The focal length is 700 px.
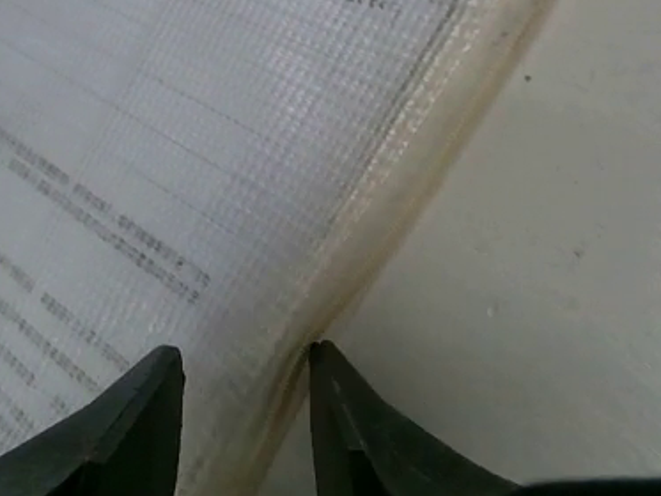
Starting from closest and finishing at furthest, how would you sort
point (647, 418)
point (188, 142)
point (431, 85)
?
point (647, 418)
point (431, 85)
point (188, 142)

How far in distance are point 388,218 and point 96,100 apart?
9.2cm

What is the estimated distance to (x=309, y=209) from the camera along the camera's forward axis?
15.5 centimetres

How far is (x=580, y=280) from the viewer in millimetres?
132

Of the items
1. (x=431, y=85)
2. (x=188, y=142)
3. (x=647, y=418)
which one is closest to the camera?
(x=647, y=418)

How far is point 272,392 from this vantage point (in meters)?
0.151

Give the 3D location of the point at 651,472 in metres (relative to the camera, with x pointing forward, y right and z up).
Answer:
(0.122, 0.054, -0.038)

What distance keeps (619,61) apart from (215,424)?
111 millimetres

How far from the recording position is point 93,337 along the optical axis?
174 millimetres

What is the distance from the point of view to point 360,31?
0.517ft

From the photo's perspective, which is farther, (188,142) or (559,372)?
(188,142)

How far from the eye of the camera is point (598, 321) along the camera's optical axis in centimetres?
12.9

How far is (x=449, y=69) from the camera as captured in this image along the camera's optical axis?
14.8 cm

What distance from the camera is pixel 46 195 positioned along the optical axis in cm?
18.9

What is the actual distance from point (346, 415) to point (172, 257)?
8.1cm

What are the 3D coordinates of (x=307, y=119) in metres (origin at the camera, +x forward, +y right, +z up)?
(0.159, -0.005, 0.029)

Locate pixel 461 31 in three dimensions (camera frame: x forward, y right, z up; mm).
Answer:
(148, 27, 45)

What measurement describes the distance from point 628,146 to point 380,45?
5.5 centimetres

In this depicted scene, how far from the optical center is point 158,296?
168 millimetres

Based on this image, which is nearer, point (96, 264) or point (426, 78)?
point (426, 78)

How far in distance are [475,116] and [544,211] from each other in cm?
2.4

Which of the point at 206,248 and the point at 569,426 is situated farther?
the point at 206,248
